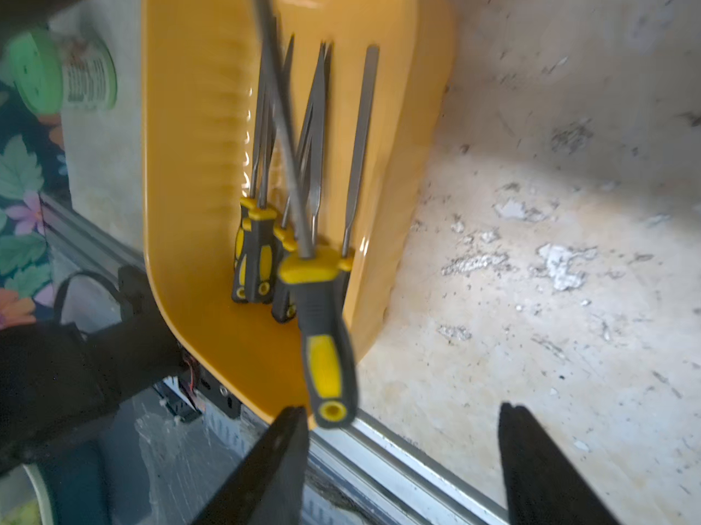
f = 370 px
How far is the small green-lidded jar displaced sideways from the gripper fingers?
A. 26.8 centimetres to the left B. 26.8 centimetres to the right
A
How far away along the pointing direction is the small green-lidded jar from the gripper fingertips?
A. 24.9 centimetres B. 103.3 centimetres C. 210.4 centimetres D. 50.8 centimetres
A
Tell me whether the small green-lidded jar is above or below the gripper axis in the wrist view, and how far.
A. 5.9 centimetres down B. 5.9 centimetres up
B
